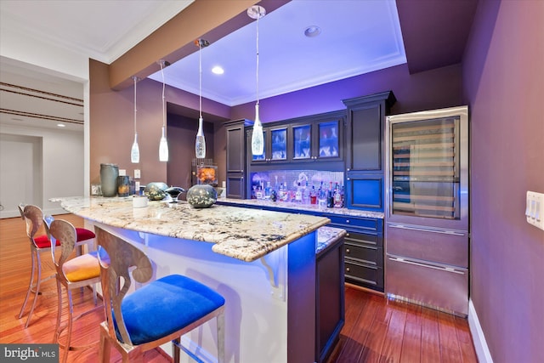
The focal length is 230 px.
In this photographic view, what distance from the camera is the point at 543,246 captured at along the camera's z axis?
2.57 ft

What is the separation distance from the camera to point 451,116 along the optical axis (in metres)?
2.12

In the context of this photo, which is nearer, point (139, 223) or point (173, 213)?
point (139, 223)

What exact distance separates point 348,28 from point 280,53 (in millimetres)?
824

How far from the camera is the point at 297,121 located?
3.38 m

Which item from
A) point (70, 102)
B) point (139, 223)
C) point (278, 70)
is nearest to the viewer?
point (139, 223)

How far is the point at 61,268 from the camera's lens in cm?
130

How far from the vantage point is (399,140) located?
7.92 ft

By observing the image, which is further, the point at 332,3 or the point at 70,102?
the point at 70,102

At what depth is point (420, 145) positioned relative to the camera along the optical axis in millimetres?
2320

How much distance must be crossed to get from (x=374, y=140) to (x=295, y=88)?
171 cm

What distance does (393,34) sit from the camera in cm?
239

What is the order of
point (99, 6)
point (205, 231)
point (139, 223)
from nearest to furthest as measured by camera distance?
1. point (205, 231)
2. point (139, 223)
3. point (99, 6)

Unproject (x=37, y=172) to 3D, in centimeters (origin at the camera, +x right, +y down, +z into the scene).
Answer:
(-725, -29, 697)

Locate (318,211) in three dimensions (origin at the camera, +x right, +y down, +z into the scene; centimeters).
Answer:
(59, 38, 286)

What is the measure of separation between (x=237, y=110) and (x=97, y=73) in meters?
2.29

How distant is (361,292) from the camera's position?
2559 mm

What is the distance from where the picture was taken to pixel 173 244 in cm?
154

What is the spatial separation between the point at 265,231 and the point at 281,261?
0.18 meters

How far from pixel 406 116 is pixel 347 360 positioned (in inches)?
88.8

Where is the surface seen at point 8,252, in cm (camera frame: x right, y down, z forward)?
(-419, 114, 359)

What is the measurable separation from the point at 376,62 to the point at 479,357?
3097mm
